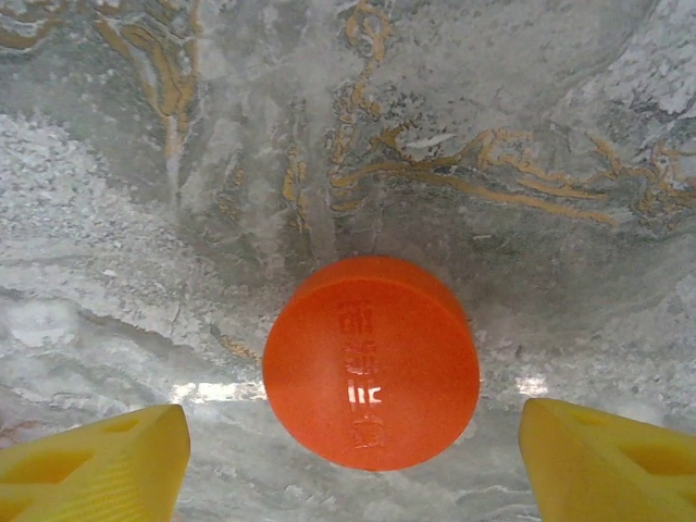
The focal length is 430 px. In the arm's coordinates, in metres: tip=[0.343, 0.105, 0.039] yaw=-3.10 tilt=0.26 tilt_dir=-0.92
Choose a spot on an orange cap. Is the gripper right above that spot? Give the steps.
Orange cap: at (371, 363)
Where the gripper would land: (357, 407)
Offset right in the image ≈ 0.003 m
Offset up in the image ≈ 0.011 m
Image right, in the arm's axes = (cos(yaw), sin(yaw)) = (cos(-3.10), sin(-3.10)) = (-0.999, -0.042)
Image up, in the arm's axes = (-sin(yaw), cos(yaw)) = (0.042, -0.999)
Move = offset right · image right + offset up · image up = 0.003 · (-0.999, -0.042) + 0.011 · (0.042, -0.999) = (-0.003, -0.011) m
Goal = tip + move = (0.343, 0.105) + (-0.003, -0.011) = (0.340, 0.094) m
Length of the move = √((-0.003)² + (-0.011)²) = 0.011 m
Lined up (within 0.02 m)? 0.011 < 0.02, so yes
